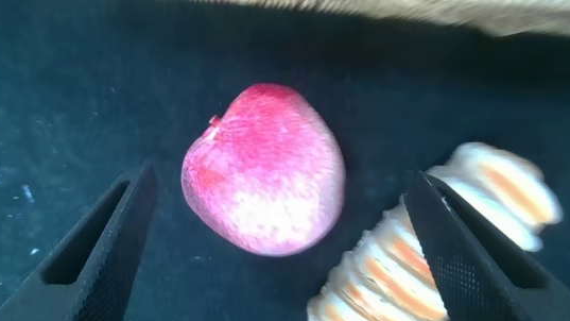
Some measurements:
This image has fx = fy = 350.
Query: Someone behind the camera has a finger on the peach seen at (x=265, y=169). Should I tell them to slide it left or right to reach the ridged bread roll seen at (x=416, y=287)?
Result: right
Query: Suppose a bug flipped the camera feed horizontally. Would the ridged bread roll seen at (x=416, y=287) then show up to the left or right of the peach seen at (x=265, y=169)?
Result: left
